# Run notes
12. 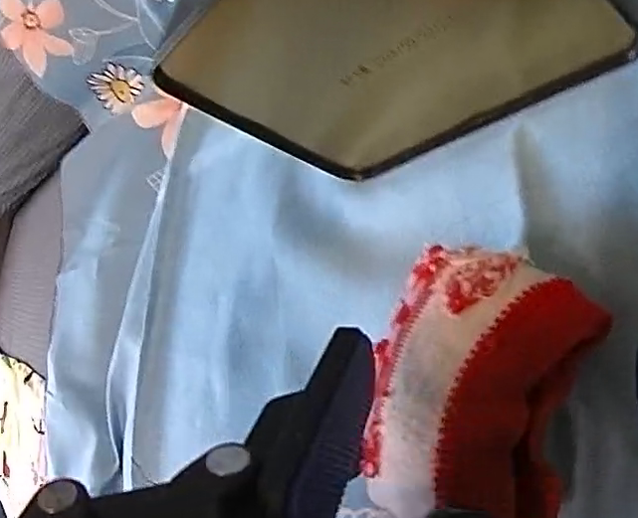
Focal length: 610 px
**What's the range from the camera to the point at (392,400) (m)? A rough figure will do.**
0.13m.

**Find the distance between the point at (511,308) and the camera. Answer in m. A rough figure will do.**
0.12m.

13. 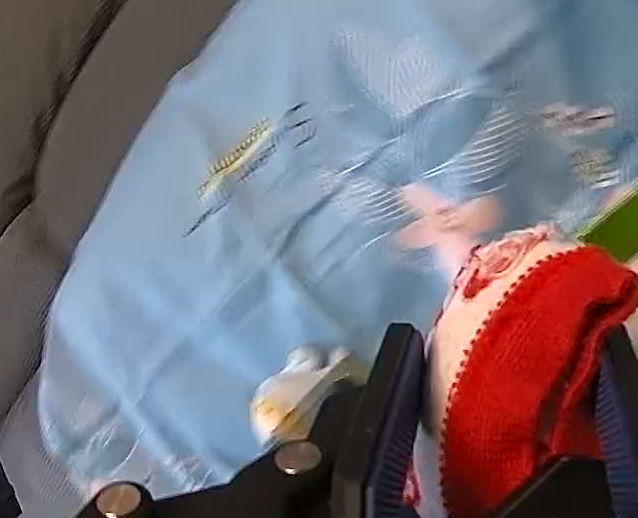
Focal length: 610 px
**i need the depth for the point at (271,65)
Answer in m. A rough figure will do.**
0.51m.

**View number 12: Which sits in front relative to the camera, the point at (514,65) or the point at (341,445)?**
The point at (341,445).

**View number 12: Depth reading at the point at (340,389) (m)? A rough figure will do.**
0.11m.

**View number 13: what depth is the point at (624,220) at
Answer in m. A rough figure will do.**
0.29m.

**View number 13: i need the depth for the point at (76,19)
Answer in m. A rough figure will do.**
0.76m.

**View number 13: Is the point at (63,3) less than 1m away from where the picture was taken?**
Yes.

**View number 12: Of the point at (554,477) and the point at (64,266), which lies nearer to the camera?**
The point at (554,477).

